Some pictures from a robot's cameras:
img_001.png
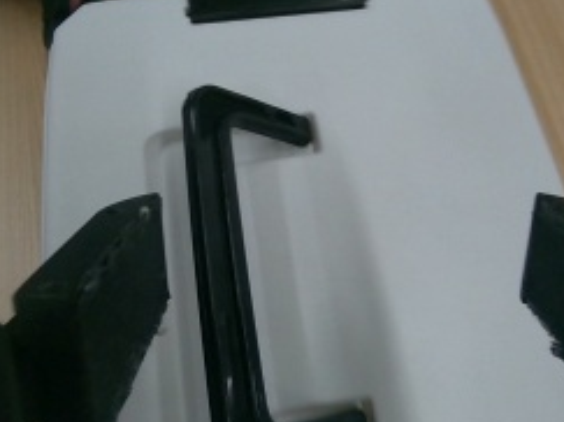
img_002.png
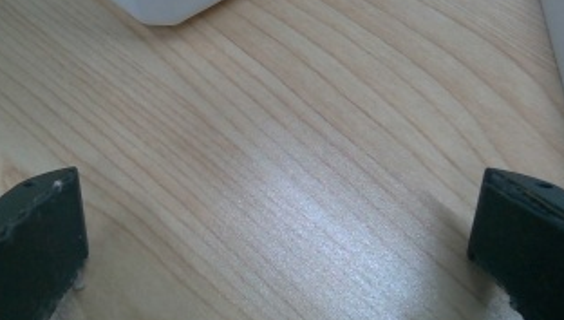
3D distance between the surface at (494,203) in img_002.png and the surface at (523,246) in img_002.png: 9 millimeters
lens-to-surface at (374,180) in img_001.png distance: 195 millimeters
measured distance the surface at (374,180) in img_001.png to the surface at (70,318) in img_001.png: 145 millimeters
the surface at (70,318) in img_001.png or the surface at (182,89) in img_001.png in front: the surface at (70,318) in img_001.png
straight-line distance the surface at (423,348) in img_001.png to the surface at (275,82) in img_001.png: 118 millimeters
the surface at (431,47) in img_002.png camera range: 131 millimeters
